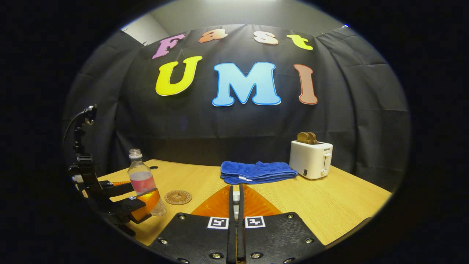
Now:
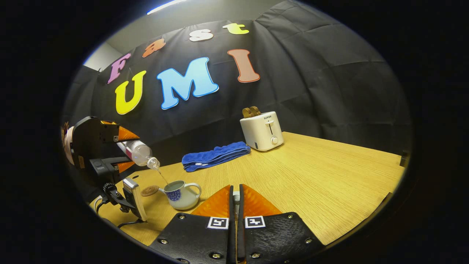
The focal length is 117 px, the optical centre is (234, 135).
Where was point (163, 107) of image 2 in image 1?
[214, 102]
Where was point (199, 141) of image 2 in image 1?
[242, 151]
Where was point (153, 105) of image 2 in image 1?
[202, 97]
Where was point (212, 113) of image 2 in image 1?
[266, 126]
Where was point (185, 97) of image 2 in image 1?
[243, 100]
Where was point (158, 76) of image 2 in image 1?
[216, 67]
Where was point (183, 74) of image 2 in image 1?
[245, 74]
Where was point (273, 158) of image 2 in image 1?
[320, 188]
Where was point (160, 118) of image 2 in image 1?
[206, 114]
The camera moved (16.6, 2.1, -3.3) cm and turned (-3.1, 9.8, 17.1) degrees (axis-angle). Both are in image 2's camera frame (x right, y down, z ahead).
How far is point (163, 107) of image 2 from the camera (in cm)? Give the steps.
Match in image 1: (214, 102)
Lens distortion: too large to triangulate
Estimated depth ≈ 60.7 cm
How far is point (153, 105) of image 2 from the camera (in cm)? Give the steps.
Match in image 1: (202, 97)
Lens distortion: too large to triangulate
Estimated depth ≈ 59.4 cm
